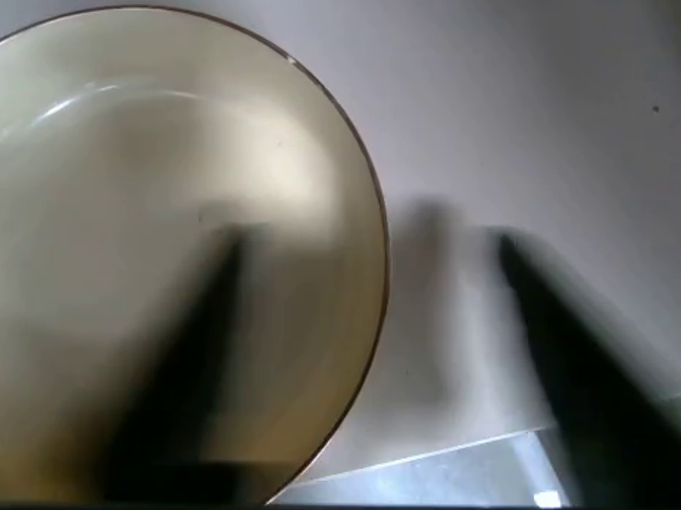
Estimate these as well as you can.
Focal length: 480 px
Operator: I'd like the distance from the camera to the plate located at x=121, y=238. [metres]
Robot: About 0.148 m.
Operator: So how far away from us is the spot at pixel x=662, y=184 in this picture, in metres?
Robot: About 0.157 m.
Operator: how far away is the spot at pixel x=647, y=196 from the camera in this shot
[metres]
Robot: About 0.158 m.
